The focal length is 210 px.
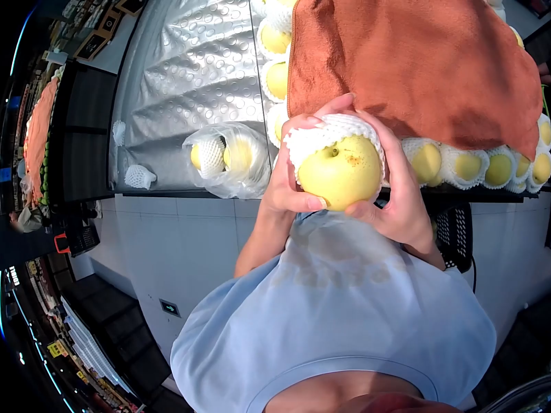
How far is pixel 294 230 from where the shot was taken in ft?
1.354

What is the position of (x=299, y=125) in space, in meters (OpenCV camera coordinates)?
(0.020, -0.070, 0.174)

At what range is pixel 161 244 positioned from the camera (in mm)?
2177

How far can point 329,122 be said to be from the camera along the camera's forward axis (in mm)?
168

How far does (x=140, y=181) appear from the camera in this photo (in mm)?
583

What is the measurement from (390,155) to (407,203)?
0.167 feet

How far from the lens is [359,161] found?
0.159 m

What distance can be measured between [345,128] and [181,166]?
54.4 centimetres

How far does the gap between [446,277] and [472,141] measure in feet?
0.748

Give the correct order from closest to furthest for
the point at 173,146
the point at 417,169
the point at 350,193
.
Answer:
1. the point at 350,193
2. the point at 417,169
3. the point at 173,146

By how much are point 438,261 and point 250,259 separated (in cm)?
32.5

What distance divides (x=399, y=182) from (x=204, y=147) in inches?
15.82

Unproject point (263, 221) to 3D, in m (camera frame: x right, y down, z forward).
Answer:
(-0.017, 0.021, 0.302)

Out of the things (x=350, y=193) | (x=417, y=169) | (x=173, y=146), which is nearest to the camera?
(x=350, y=193)

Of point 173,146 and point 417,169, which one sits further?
point 173,146

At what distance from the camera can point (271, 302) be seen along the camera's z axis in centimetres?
20.5

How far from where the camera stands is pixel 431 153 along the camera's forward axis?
0.271 meters

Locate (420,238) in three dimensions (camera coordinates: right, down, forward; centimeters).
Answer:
(17.2, 4.1, 20.7)

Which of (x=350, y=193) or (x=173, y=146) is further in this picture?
(x=173, y=146)

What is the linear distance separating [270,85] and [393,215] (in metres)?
0.298

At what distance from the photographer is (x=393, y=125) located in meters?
0.270

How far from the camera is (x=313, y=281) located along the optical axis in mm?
226
